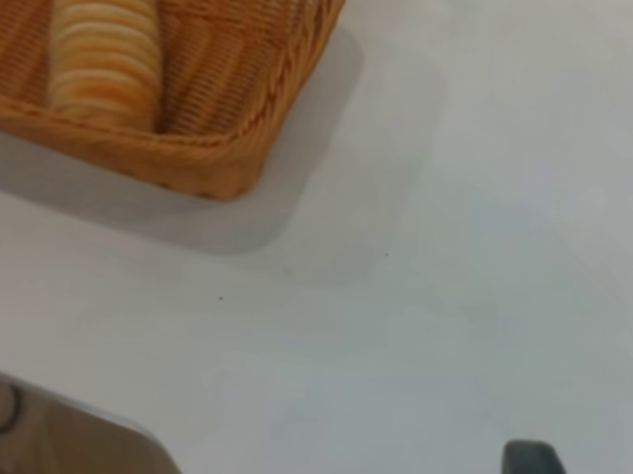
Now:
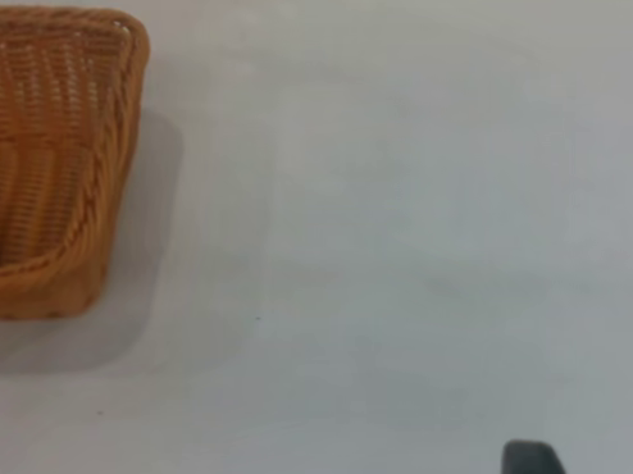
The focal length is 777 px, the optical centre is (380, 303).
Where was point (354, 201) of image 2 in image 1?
[513, 167]
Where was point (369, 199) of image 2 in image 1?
[529, 169]
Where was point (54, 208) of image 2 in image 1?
[230, 95]
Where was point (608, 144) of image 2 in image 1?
out of view
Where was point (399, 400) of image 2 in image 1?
[502, 373]
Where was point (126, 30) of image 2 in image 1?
out of view
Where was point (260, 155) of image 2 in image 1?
[434, 97]
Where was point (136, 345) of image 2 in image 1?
[270, 245]
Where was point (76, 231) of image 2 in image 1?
[252, 121]
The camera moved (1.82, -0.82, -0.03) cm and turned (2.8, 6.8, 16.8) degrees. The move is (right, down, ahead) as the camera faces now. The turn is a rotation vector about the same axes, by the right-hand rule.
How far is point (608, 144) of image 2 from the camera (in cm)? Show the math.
Match in image 1: out of view, so can't triangulate
Estimated depth ≈ 56.1 cm
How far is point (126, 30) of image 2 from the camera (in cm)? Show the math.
Match in image 1: out of view, so can't triangulate
Estimated depth ≈ 47.7 cm
